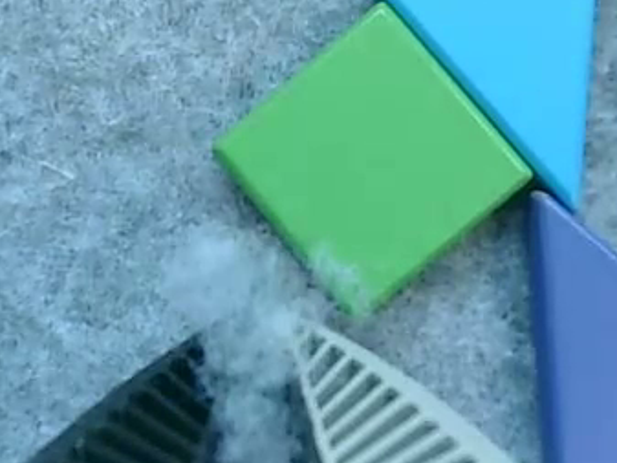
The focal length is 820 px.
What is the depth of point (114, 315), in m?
0.132
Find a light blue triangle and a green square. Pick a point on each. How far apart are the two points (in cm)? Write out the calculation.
Light blue triangle: pixel (513, 41), depth ~ 12.1 cm
Green square: pixel (370, 160), depth ~ 12.1 cm
Gap across the image ~ 2.7 cm
Depth gap = 12.1 - 12.1 = 0.0 cm
Total distance = sqrt(gap across the image**2 + depth gap**2) = sqrt(2.7**2 + 0.0**2) = 2.7 cm
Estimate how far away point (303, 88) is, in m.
0.123
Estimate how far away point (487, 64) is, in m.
0.121
